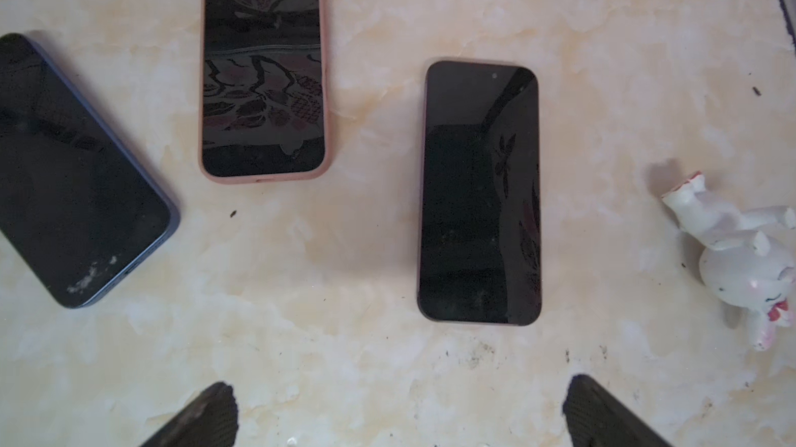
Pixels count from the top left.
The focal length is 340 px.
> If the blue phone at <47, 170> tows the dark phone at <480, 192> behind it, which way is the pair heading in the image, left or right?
Left
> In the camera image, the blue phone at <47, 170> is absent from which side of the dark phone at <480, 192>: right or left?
Right
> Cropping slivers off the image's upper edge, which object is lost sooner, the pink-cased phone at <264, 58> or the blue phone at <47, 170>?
The pink-cased phone
